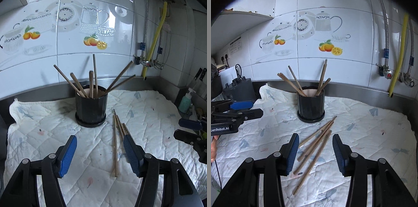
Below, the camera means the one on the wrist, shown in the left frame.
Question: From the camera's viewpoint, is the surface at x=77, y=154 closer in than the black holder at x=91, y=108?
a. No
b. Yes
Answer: b

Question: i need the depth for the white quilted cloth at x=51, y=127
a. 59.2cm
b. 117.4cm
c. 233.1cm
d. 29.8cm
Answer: d

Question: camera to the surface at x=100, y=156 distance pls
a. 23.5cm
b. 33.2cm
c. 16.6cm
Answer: a

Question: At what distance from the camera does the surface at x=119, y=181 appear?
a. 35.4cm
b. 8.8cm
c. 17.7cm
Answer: c

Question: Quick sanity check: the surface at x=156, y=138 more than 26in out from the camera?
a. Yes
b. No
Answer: b

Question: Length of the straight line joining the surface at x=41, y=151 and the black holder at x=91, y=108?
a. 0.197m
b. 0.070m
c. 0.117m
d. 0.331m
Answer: a

